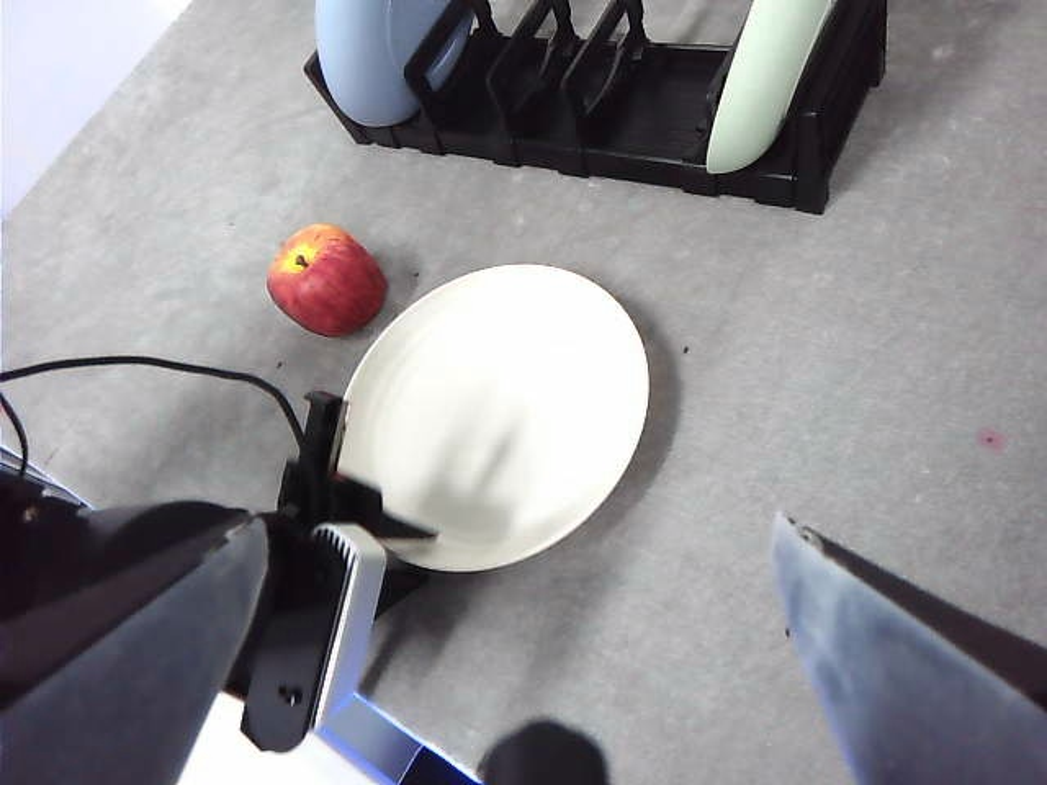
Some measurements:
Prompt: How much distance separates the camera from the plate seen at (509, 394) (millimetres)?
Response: 462 millimetres

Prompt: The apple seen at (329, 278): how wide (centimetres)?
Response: 7.7 centimetres

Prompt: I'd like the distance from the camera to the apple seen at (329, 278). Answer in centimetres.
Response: 48.8 centimetres

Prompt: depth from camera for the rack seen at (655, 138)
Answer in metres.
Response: 0.508 metres

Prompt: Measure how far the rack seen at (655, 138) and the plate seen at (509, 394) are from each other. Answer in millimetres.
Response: 207 millimetres

